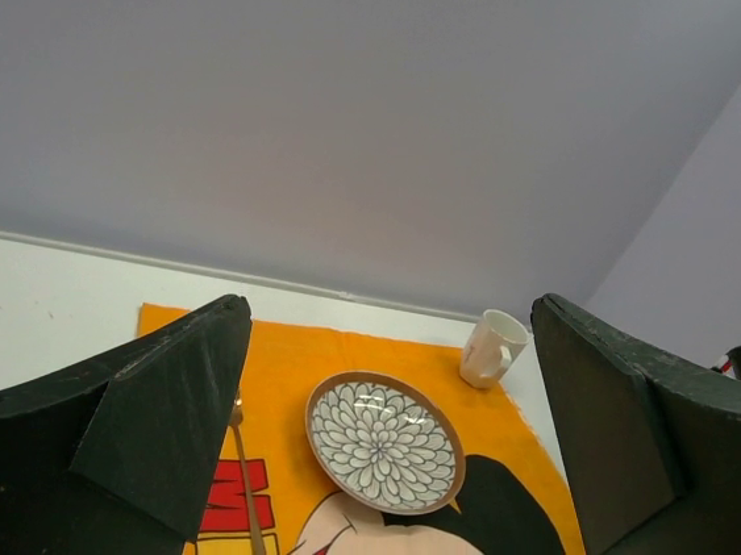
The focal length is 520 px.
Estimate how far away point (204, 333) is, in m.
0.119
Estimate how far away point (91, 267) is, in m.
0.685
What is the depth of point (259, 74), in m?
0.676
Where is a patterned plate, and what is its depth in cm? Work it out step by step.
Location: (383, 442)
Endpoints: (319, 384), (448, 501)
Size in pixels = √((448 - 319)² + (501 - 384)²) = 174 px
True size ≈ 20.3 cm
Distance = focal length · true size / size in pixels = 520 · 20.3 / 174 = 60.7 cm
